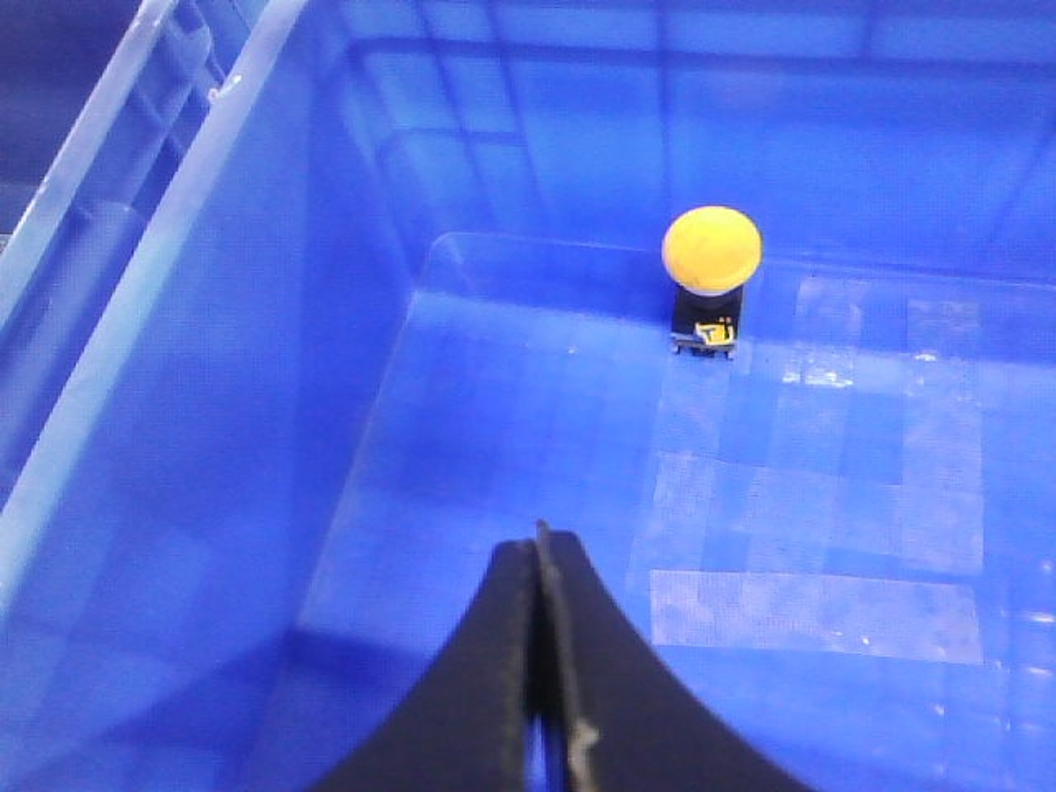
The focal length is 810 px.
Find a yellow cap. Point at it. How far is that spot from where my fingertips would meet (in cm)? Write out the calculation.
Where the fingertips would meet: at (543, 600), depth: about 11.7 cm
Yellow cap: at (713, 246), depth: about 32.4 cm
Forward = object depth - fingertip depth = 32.4 - 11.7 = 20.7 cm
Right of the fingertips: about 7.3 cm
Down from the fingertips: about -8.4 cm
Total distance = sqrt(forward^2 + right^2 + down^2) = sqrt(20.7^2 + 7.3^2 + (-8.4)^2) = 23.5 cm
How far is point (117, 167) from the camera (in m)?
0.303
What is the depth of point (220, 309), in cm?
28.4
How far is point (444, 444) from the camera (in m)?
0.392
